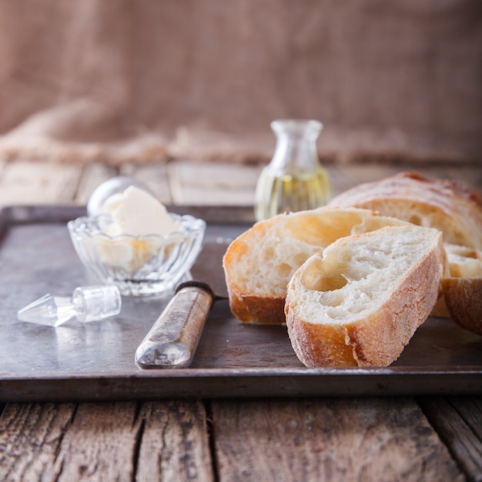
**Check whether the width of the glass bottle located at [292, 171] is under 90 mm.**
yep

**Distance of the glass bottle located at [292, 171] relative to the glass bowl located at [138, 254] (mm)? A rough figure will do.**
242 mm

